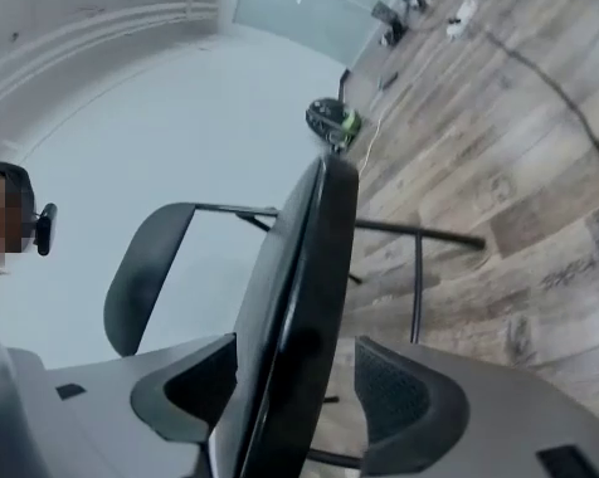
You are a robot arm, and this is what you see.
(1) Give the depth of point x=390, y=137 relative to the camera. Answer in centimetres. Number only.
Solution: 93.1
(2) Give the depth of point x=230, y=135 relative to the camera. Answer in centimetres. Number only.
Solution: 112.2
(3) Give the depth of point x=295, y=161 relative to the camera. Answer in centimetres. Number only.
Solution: 126.1
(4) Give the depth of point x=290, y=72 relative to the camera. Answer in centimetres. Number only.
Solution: 204.0
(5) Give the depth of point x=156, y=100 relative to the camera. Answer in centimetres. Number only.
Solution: 101.9
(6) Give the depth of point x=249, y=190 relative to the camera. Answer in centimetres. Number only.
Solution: 99.8
